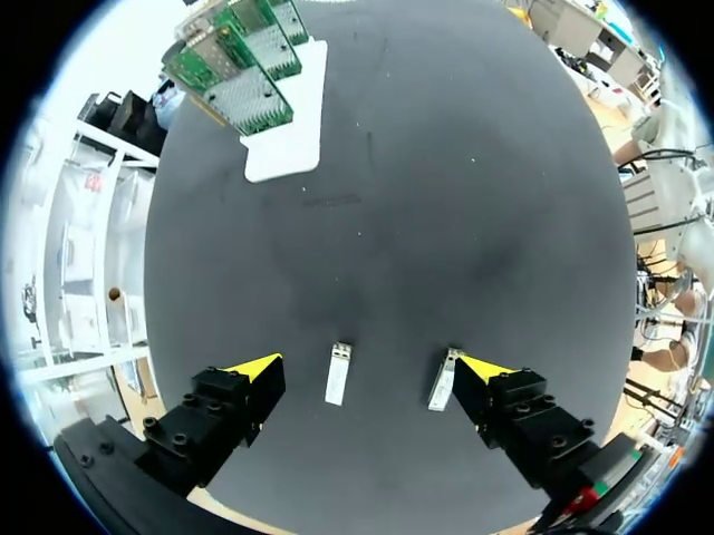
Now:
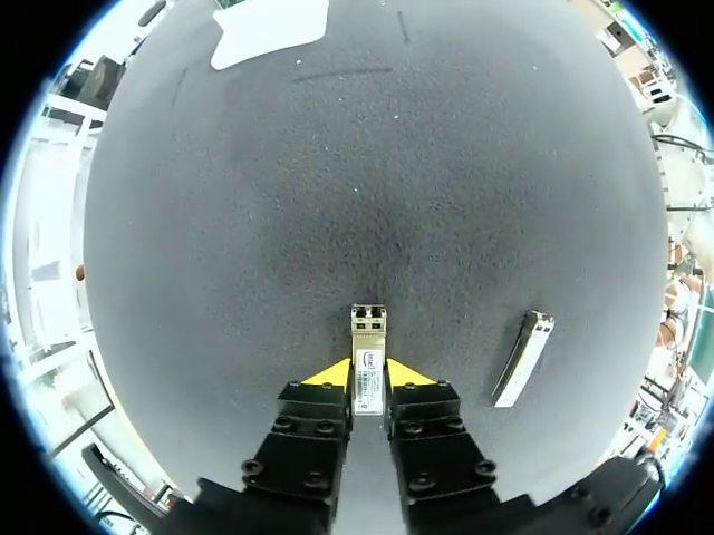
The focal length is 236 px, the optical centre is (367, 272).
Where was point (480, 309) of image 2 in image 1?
[412, 345]
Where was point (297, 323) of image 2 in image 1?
[308, 349]
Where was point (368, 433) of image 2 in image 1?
[348, 419]
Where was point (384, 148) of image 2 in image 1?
[355, 254]
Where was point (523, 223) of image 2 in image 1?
[443, 293]
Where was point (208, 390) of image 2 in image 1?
hidden
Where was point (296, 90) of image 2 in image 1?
[304, 210]
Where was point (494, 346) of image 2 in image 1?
[425, 368]
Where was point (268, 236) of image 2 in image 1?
[293, 301]
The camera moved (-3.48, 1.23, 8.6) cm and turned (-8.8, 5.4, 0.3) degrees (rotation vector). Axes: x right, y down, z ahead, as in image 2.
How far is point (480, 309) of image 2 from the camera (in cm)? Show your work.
Same point in image 1: (412, 345)
Lens distortion: too large to triangulate
Depth by eye ≈ 10.1 cm
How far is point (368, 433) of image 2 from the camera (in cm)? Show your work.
Same point in image 1: (348, 419)
Lens distortion: too large to triangulate
Depth by eye ≈ 11.0 cm
